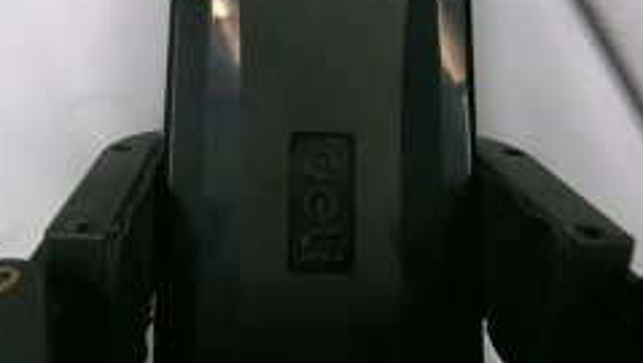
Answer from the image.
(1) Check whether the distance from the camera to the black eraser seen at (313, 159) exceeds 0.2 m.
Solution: no
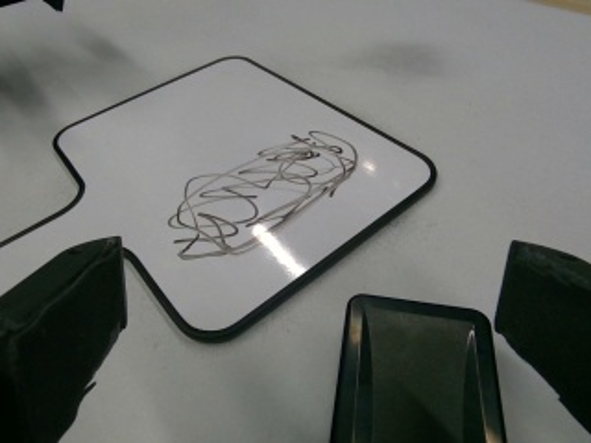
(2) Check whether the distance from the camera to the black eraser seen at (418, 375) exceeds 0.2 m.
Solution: no
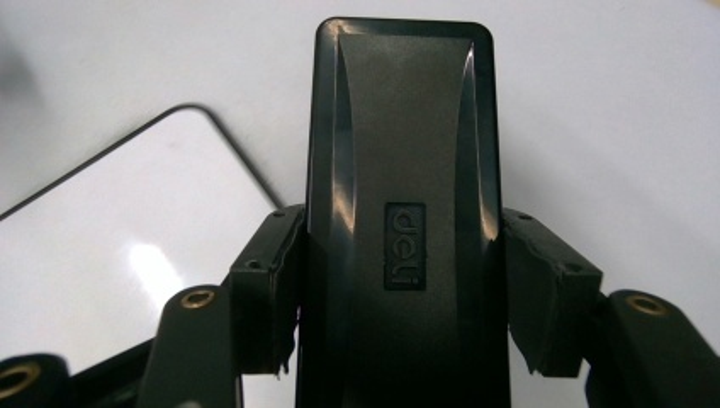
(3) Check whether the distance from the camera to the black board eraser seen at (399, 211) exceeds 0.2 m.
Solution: no
